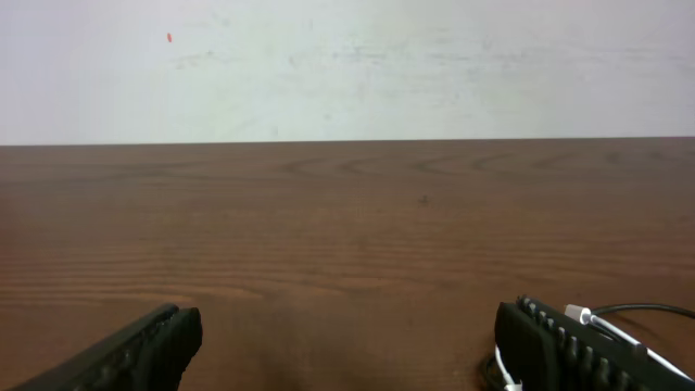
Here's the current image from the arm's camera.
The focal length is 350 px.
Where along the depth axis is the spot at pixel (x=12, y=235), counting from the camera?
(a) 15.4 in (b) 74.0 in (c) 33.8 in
a
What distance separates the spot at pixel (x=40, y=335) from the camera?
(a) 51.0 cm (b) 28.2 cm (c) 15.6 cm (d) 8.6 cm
b
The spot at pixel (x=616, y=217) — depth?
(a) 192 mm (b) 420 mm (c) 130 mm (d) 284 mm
b
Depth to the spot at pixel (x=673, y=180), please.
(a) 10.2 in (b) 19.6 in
b
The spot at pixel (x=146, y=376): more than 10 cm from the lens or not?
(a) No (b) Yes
a
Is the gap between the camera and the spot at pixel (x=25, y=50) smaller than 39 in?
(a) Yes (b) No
a
